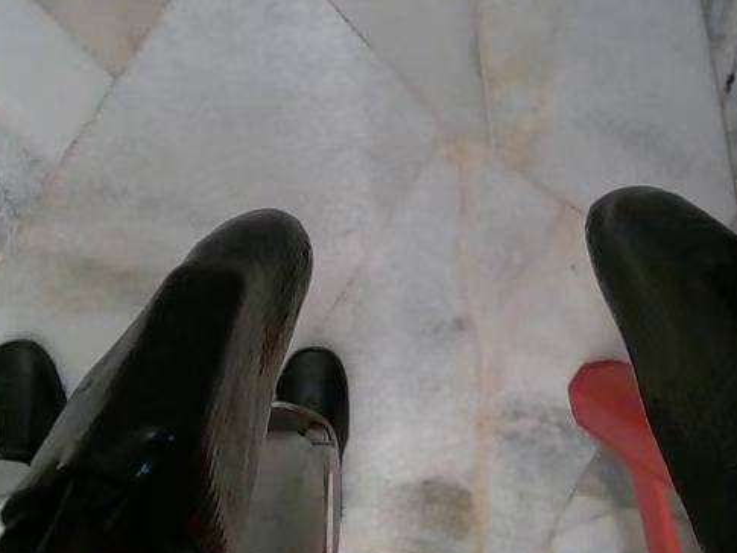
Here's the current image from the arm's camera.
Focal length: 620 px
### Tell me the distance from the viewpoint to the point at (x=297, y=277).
Around 0.097 m

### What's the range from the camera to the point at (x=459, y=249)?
Around 0.651 m

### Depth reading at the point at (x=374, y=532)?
Around 0.657 m

